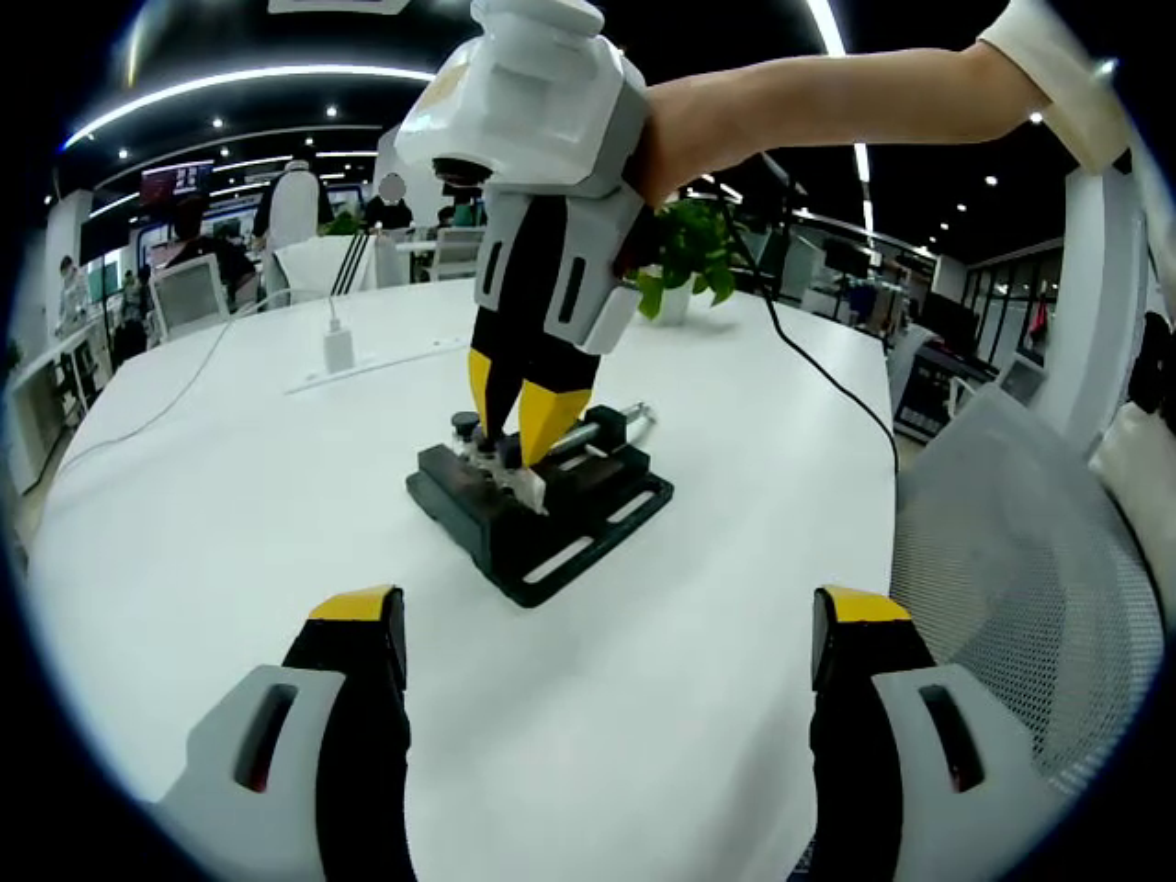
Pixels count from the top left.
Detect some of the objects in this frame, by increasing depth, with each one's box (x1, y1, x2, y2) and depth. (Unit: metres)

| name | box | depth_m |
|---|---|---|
| white power strip | [287, 336, 469, 395] | 0.437 |
| green potted plant | [634, 198, 742, 325] | 0.693 |
| computer monitor | [759, 230, 794, 277] | 1.884 |
| gray mesh chair | [888, 323, 939, 417] | 2.142 |
| green potted plant | [323, 209, 360, 237] | 2.318 |
| gray mesh chair | [430, 228, 485, 281] | 2.870 |
| computer monitor | [823, 237, 869, 279] | 3.922 |

